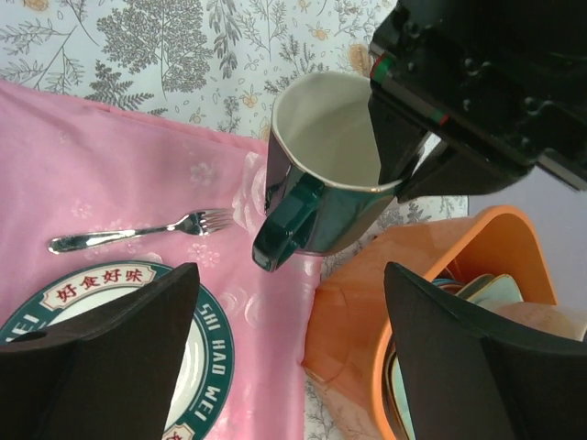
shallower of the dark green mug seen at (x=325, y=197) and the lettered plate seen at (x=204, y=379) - The dark green mug
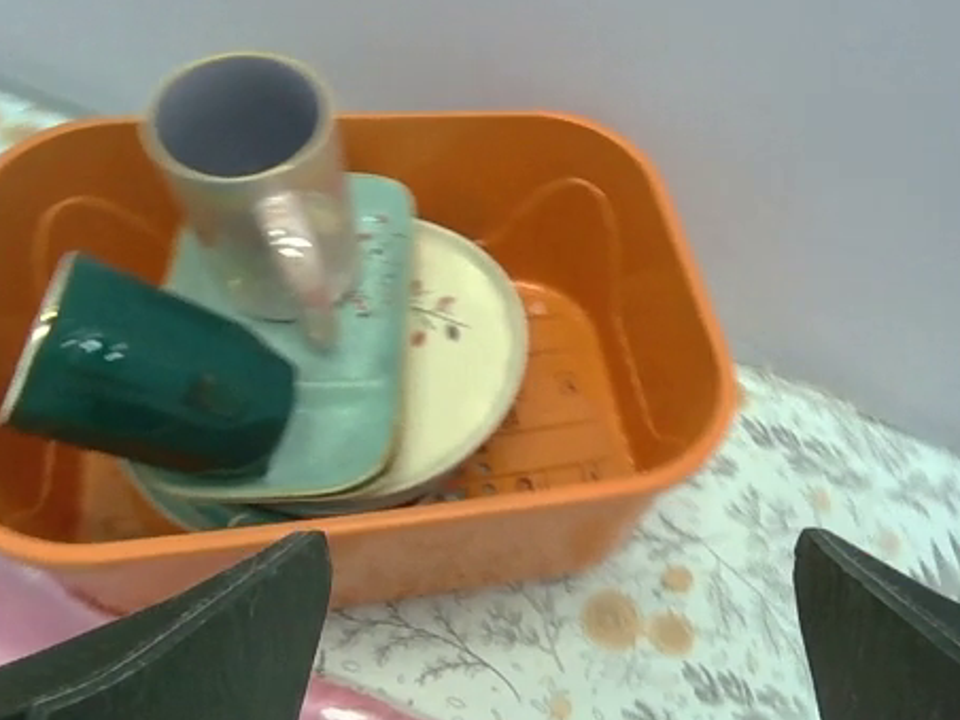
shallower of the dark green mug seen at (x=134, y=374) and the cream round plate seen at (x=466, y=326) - The dark green mug
